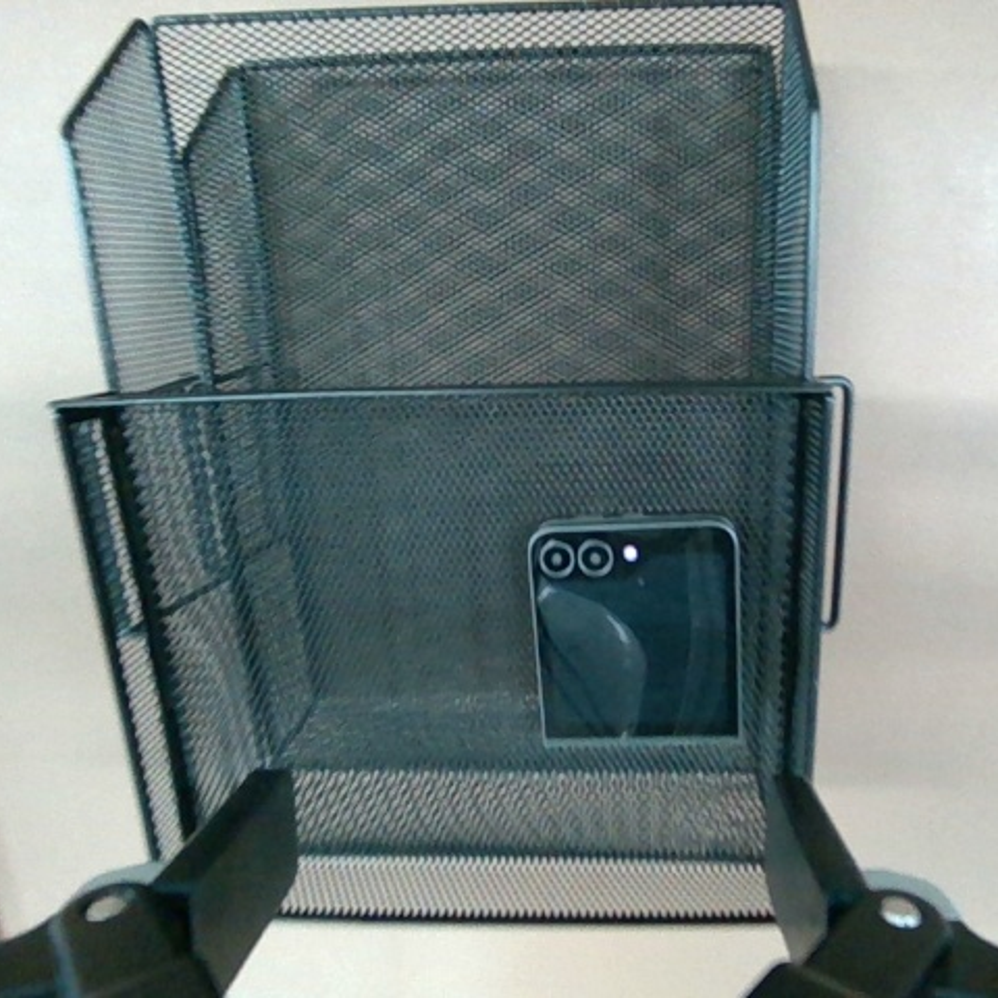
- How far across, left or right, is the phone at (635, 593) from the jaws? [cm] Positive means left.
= -2.7
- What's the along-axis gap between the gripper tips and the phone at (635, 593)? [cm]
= 11.7
